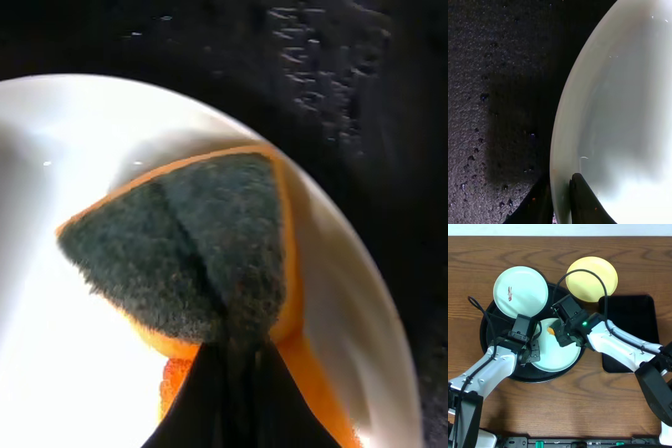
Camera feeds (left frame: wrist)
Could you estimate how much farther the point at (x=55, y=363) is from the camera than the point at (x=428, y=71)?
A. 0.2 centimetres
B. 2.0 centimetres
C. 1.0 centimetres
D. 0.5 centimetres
B
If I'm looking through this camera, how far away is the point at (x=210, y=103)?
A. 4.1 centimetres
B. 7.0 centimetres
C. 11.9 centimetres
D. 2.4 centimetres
C
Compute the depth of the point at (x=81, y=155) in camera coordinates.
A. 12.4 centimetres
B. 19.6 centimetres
A
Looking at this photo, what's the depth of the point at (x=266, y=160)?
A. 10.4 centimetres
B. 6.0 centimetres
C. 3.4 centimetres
A
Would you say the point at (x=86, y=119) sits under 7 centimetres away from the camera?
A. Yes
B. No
B
